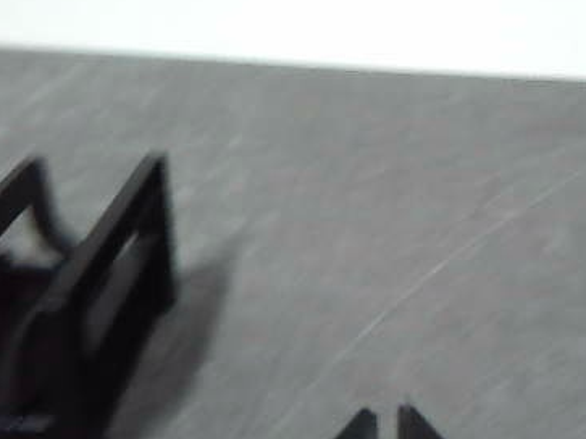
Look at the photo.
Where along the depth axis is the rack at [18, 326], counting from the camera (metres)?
around 0.317 m

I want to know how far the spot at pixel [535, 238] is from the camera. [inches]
around 16.8 in

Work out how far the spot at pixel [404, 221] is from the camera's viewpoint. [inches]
around 17.6 in

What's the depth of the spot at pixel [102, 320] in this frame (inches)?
around 11.3 in

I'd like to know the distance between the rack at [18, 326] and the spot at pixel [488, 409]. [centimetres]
around 19.9 cm

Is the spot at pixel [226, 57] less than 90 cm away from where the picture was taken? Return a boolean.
true

